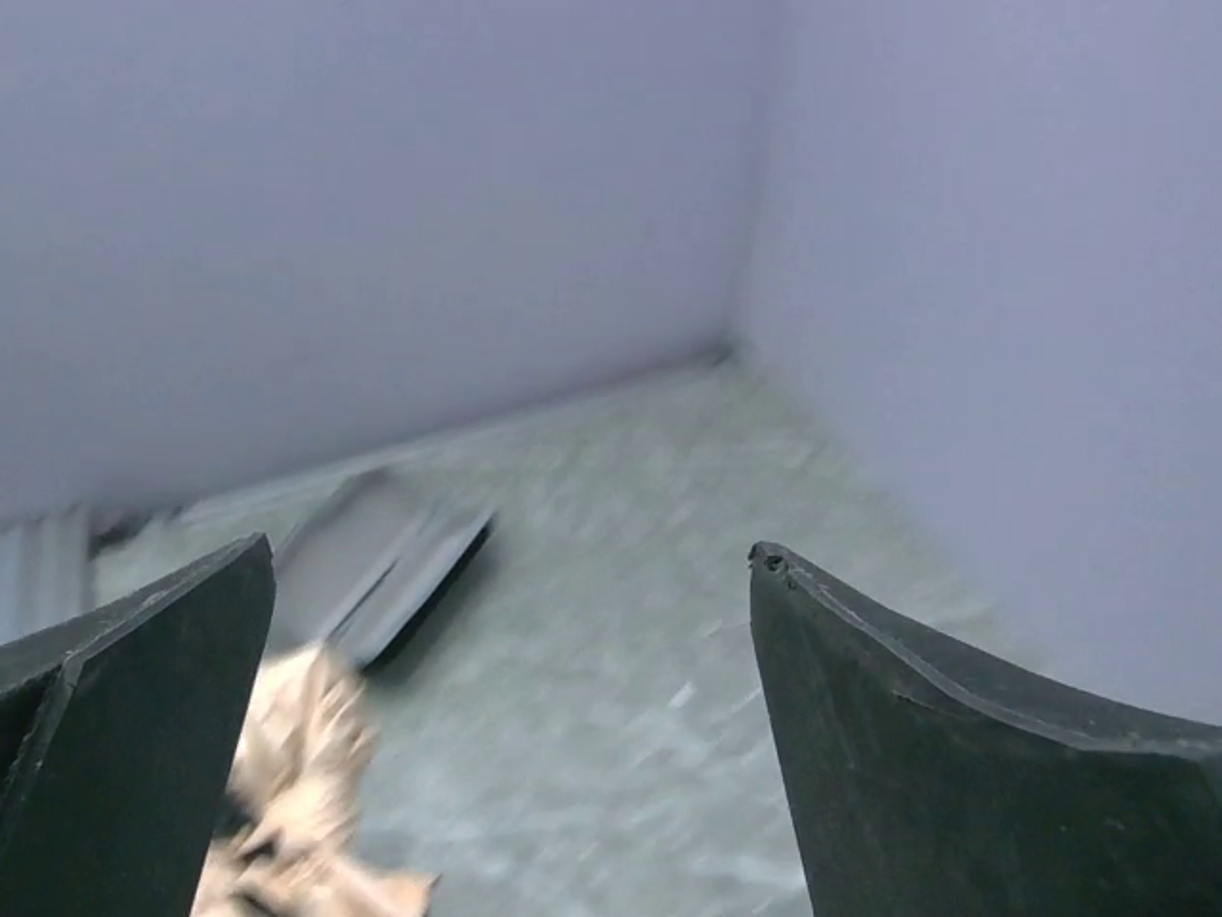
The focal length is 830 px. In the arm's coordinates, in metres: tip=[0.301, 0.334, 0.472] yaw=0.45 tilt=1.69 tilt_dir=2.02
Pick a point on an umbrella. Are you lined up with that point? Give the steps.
Umbrella: pixel (294, 767)
Where the gripper would land if lowered straight down: below the image
Gap right in the image ≈ -0.126 m
Gap up in the image ≈ 0.102 m
Image right, in the arm's axes = (cos(yaw), sin(yaw)) = (cos(0.45), sin(0.45)) = (0.900, 0.435)
Image up, in the arm's axes = (-sin(yaw), cos(yaw)) = (-0.435, 0.900)
Move = gap right × image right + gap up × image up = -0.126 × (0.900, 0.435) + 0.102 × (-0.435, 0.900) = (-0.158, 0.037) m
Target = tip + move = (0.301, 0.334) + (-0.158, 0.037) = (0.143, 0.371) m
Length of the move = √((-0.158)² + 0.037²) = 0.162 m
Lined up (within 0.02 m)? 0.162 ≥ 0.02, so no
